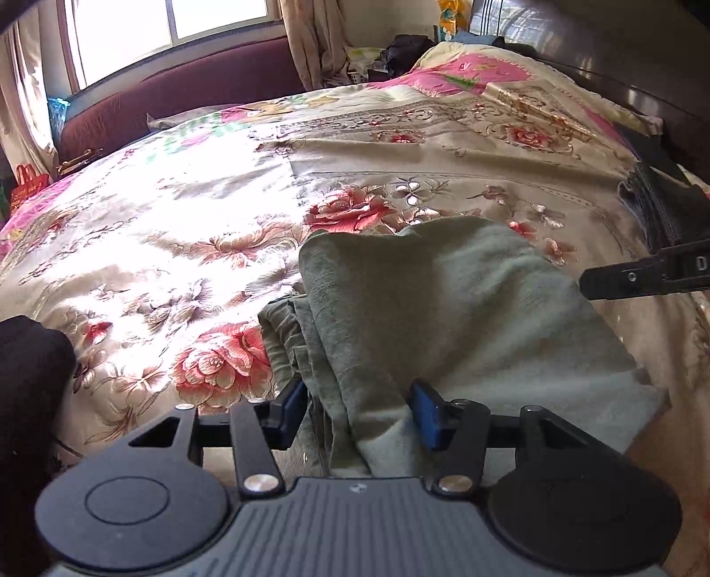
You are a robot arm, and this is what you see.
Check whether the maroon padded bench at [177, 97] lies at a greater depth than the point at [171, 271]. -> yes
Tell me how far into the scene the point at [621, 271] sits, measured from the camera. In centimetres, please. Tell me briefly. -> Roughly 12.9cm.
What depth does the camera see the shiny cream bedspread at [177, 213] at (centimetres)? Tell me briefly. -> 37.8cm from the camera.
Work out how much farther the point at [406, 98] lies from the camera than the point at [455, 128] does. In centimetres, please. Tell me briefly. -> Roughly 15.9cm.
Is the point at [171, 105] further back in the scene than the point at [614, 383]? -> yes
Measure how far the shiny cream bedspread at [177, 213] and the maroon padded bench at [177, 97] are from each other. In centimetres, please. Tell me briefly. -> The distance is about 172.9cm.
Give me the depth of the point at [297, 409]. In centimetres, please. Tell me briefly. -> The point at [297, 409] sits about 12.1cm away.
